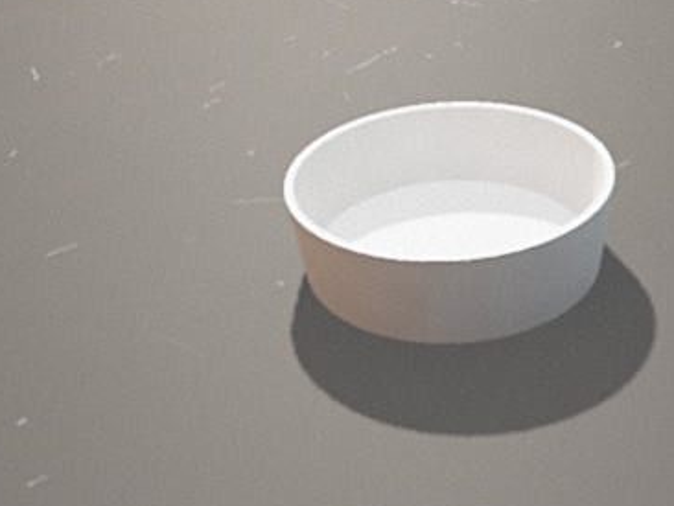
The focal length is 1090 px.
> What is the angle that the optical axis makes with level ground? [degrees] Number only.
32
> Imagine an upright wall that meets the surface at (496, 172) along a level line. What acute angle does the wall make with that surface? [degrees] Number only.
8
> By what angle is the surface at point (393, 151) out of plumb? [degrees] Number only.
6
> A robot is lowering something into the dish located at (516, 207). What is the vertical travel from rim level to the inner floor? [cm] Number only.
2.5
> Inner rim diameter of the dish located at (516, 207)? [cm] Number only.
8.4
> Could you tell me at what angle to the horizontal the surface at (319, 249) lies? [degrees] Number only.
85
